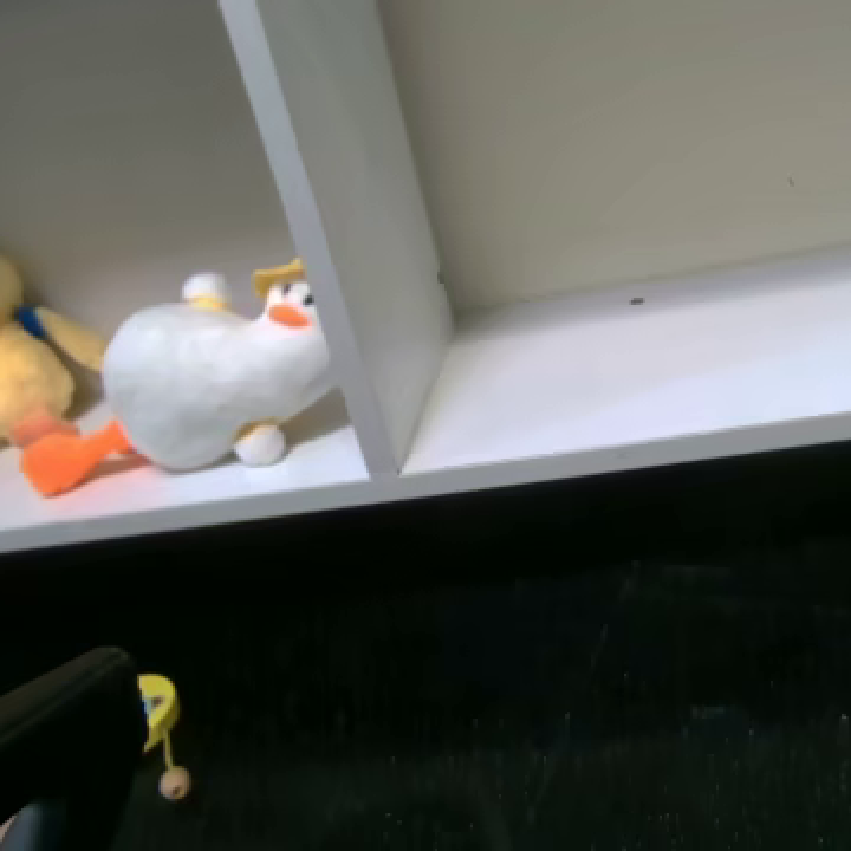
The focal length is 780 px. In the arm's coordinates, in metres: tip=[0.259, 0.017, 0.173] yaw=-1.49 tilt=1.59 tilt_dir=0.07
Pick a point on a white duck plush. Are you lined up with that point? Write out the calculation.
White duck plush: pixel (209, 377)
Where the gripper would land, going straight down: below the image
Error right in the image ≈ -0.146 m
Error up in the image ≈ 0.240 m
Image right, in the arm's axes = (cos(yaw), sin(yaw)) = (cos(-1.49), sin(-1.49)) = (0.081, -0.997)
Image up, in the arm's axes = (-sin(yaw), cos(yaw)) = (0.997, 0.081)
Move = error right × image right + error up × image up = -0.146 × (0.081, -0.997) + 0.240 × (0.997, 0.081) = (0.227, 0.165) m
Goal = tip + move = (0.259, 0.017) + (0.227, 0.165) = (0.486, 0.182) m
Length of the move = √(0.227² + 0.165²) = 0.281 m
Lined up (within 0.02 m)? 0.281 ≥ 0.02, so no
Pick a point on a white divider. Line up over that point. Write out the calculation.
White divider: pixel (339, 237)
Where the gripper would land, going straight down: below the image
Error right in the image ≈ -0.066 m
Error up in the image ≈ 0.224 m
Image right, in the arm's axes = (cos(yaw), sin(yaw)) = (cos(-1.49), sin(-1.49)) = (0.081, -0.997)
Image up, in the arm's axes = (-sin(yaw), cos(yaw)) = (0.997, 0.081)
Move = error right × image right + error up × image up = -0.066 × (0.081, -0.997) + 0.224 × (0.997, 0.081) = (0.218, 0.084) m
Goal = tip + move = (0.259, 0.017) + (0.218, 0.084) = (0.477, 0.101) m
Length of the move = √(0.218² + 0.084²) = 0.234 m
Already lined up (within 0.02 m)? 0.234 ≥ 0.02, so no
